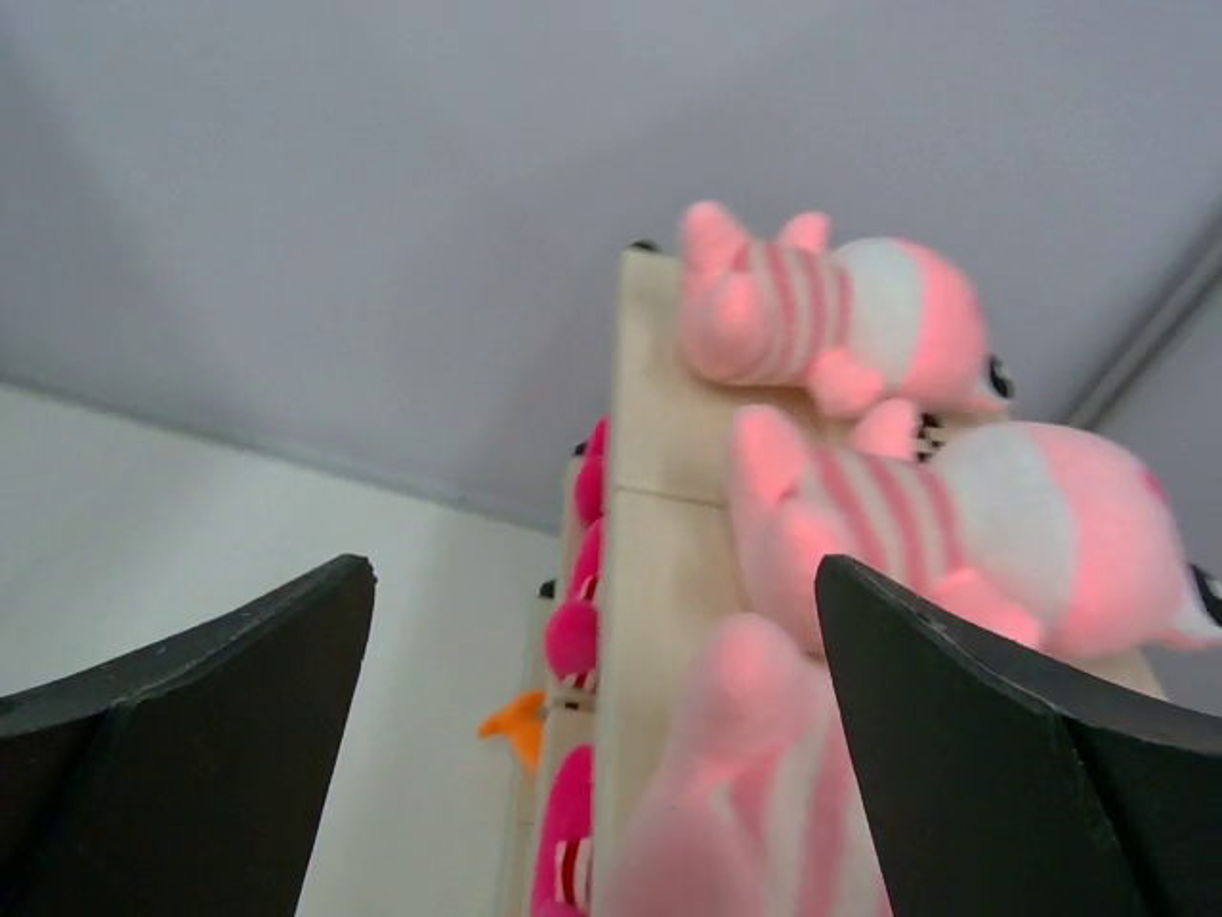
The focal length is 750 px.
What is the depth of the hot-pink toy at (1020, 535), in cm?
25.4
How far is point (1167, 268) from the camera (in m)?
0.61
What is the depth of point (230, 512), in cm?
81.6
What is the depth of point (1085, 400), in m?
0.69
